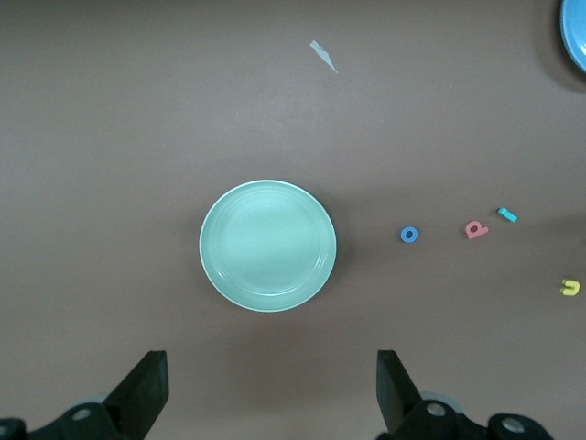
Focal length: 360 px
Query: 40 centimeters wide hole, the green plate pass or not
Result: yes
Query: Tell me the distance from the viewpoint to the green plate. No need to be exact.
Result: 53 centimeters
